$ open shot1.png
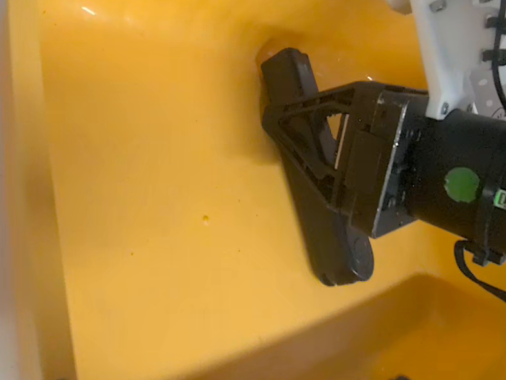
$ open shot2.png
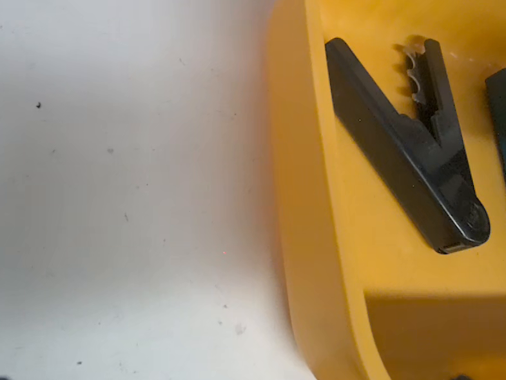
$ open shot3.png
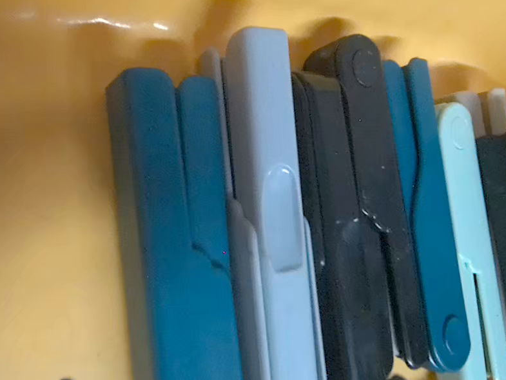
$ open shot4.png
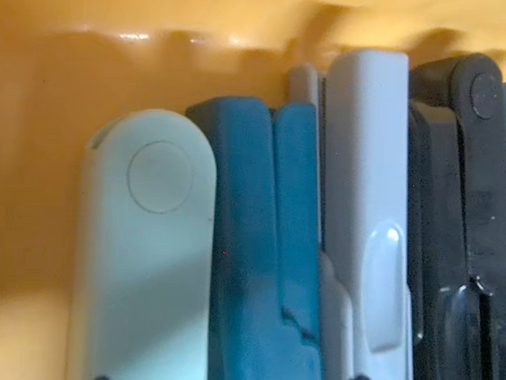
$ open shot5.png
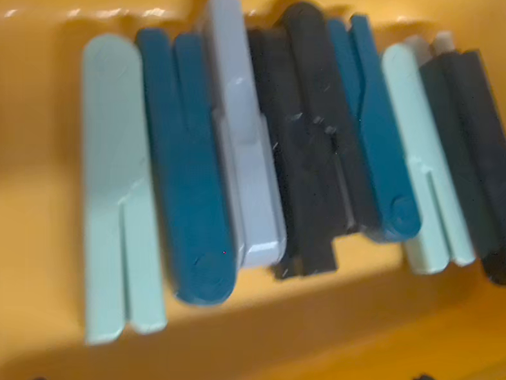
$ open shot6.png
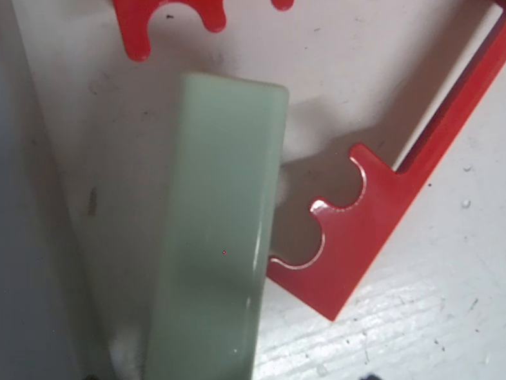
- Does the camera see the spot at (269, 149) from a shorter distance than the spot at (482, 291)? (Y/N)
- Y
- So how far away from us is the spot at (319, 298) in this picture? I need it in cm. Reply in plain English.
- The estimated depth of the spot at (319, 298) from the camera is 12.9 centimetres.
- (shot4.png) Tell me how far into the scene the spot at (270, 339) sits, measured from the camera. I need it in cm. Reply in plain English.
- The spot at (270, 339) appears at a camera distance of 12.2 centimetres.
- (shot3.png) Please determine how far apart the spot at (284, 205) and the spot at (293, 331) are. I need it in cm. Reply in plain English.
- The actual distance between the spot at (284, 205) and the spot at (293, 331) is close to 4.1 centimetres.
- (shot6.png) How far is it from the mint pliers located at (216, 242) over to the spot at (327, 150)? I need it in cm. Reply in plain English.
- Going straight from the mint pliers located at (216, 242) to the spot at (327, 150) covers 5.6 centimetres.
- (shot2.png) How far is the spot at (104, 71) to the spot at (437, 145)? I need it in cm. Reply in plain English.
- distance from the spot at (104, 71) to the spot at (437, 145) is roughly 19.7 centimetres
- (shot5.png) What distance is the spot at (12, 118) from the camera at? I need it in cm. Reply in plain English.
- The z-distance from the camera to the spot at (12, 118) is 21.8 centimetres.
